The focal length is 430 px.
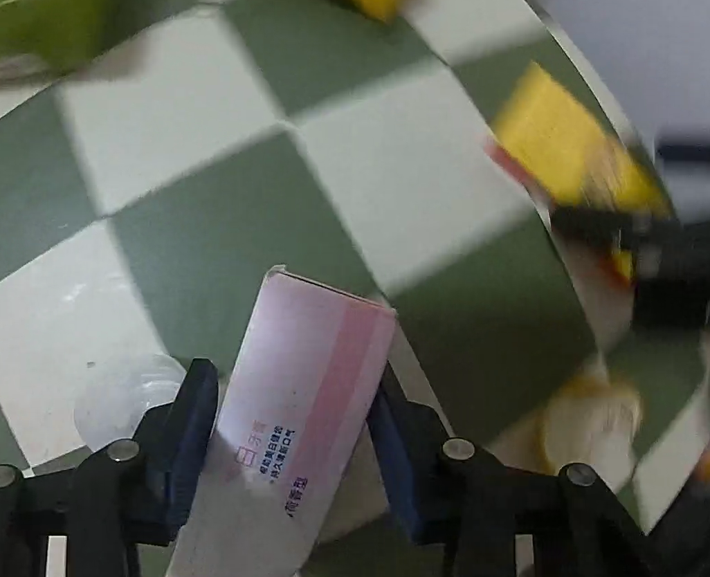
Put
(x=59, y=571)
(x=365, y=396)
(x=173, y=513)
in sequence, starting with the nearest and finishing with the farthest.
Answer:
(x=173, y=513) < (x=365, y=396) < (x=59, y=571)

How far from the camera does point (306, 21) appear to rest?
0.18 metres

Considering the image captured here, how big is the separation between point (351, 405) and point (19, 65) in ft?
0.69

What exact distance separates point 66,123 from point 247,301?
121mm

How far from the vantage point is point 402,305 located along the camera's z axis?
17.4 centimetres

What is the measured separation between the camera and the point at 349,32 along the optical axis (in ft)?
0.60

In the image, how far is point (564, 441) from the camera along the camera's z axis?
18.3 centimetres

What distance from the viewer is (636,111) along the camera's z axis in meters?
0.43

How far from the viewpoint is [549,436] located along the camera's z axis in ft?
0.59

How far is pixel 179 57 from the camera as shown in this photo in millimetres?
165

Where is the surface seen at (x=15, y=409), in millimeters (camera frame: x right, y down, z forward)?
(-144, 57, 136)

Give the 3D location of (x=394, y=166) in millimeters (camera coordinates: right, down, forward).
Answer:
(18, -52, 179)

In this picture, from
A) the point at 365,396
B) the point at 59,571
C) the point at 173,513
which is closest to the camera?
the point at 173,513

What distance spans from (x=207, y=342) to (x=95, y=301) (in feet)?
0.17

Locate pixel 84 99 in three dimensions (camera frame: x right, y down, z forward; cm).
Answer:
(-12.4, -8.8, 15.4)

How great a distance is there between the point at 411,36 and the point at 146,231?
161 mm

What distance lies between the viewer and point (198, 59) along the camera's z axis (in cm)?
16.7

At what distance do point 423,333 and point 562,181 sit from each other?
0.10 meters

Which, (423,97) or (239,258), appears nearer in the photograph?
(239,258)

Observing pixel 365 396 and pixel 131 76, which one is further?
pixel 131 76

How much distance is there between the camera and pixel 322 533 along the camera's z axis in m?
0.16

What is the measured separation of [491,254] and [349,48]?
0.385ft

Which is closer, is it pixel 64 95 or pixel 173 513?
pixel 173 513
